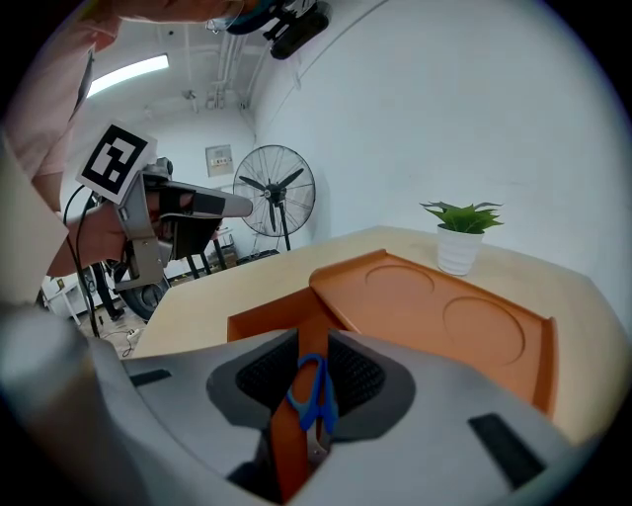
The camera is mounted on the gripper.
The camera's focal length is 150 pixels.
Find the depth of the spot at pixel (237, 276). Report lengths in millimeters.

Approximately 406 mm

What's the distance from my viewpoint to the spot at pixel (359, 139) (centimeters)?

Approximately 69.9 cm

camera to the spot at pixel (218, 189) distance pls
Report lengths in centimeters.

Approximately 212.3 cm

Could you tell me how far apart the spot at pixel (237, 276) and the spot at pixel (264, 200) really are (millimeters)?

Approximately 953 mm

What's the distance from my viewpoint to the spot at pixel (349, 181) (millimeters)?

Approximately 869 mm

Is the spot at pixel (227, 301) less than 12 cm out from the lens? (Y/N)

N

